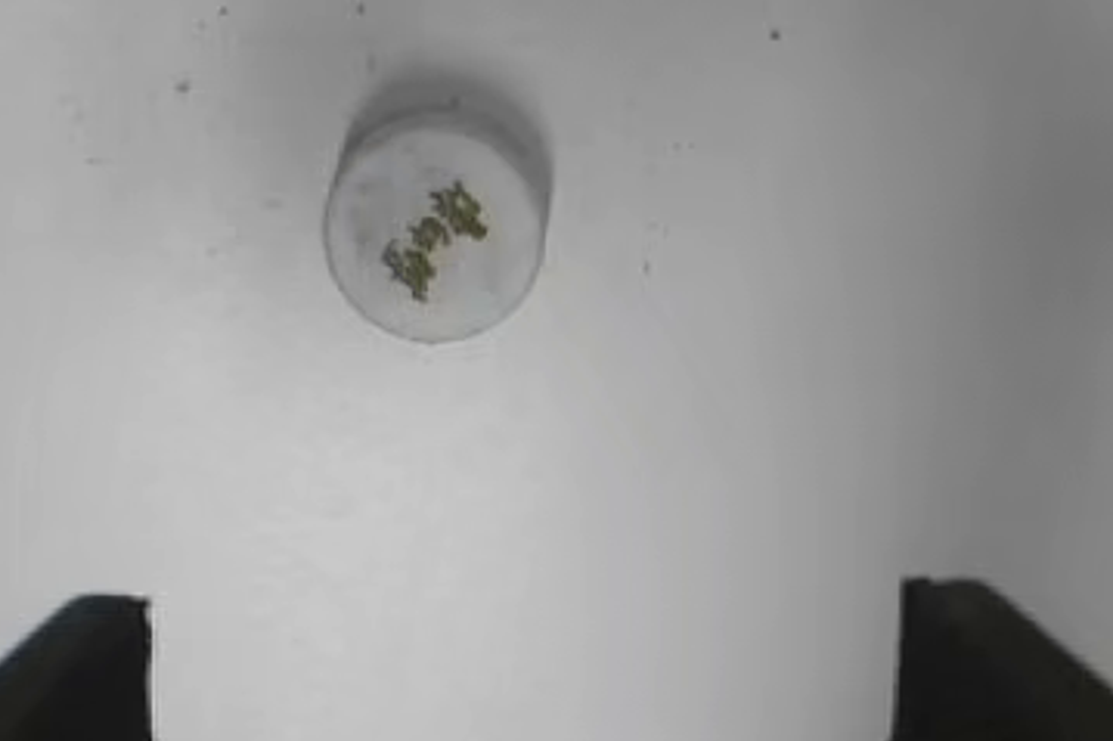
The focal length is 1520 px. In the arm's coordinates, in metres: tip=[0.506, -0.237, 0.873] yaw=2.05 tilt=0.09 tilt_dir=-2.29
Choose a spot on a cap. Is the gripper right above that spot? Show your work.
Cap: at (438, 230)
Going straight down, the gripper lands at: (543, 333)
Error right in the image ≈ -0.013 m
Error up in the image ≈ 0.018 m
Image right, in the arm's axes = (cos(yaw), sin(yaw)) = (cos(2.05), sin(2.05)) = (-0.461, 0.887)
Image up, in the arm's axes = (-sin(yaw), cos(yaw)) = (-0.887, -0.461)
Move = error right × image right + error up × image up = -0.013 × (-0.461, 0.887) + 0.018 × (-0.887, -0.461) = (-0.010, -0.020) m
New position = tip + move = (0.506, -0.237) + (-0.010, -0.020) = (0.496, -0.257) m
Distance to move = √((-0.010)² + (-0.020)²) = 0.022 m
Lined up (within 0.02 m)? 0.022 ≥ 0.02, so no
